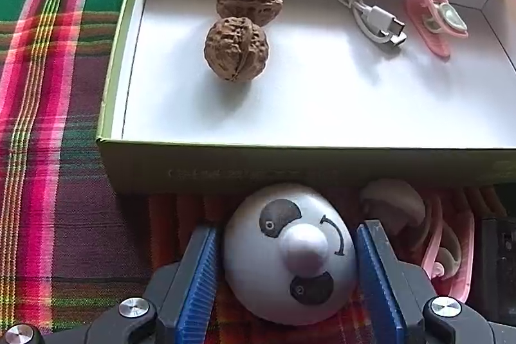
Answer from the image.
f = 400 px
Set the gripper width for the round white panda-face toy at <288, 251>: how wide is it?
4.0 cm
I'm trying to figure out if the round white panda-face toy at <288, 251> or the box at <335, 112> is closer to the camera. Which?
the round white panda-face toy
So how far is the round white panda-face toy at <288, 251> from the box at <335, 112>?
8.7 cm
